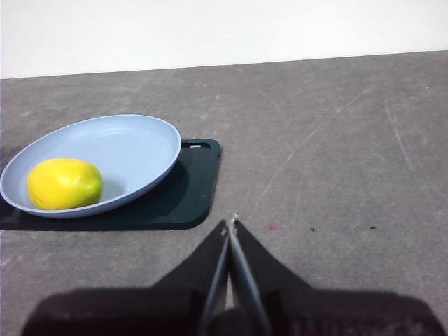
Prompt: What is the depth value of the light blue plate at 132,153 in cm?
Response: 39.7 cm

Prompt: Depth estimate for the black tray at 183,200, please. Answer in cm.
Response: 32.5 cm

